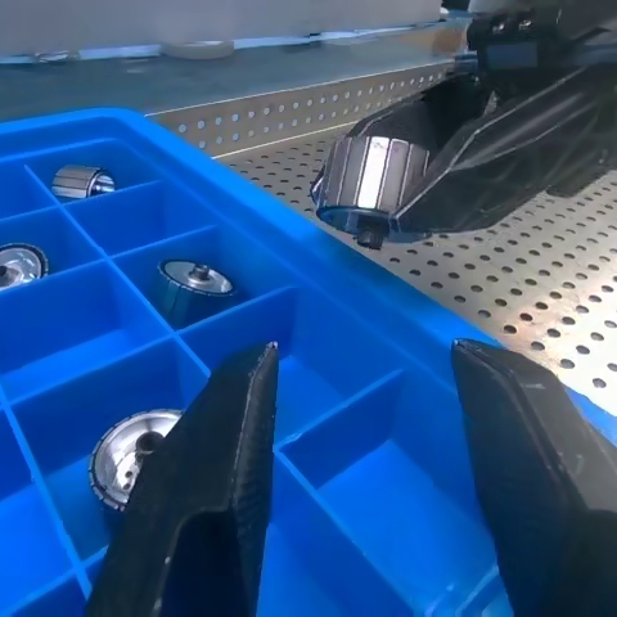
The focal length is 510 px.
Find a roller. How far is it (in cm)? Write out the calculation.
Position in the image: (131, 456)
Edges: (97, 496), (150, 412)
Apparent size = sqrt((150 - 97)**2 + (496 - 412)**2) = 99 px
Physical size ~ 2.9 cm
Depth = focal length * physical size / apparent size = 510 * 2.9 / 99 = 14.9 cm
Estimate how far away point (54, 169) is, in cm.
26.8
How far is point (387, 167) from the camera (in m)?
0.133
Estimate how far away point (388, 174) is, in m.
0.133
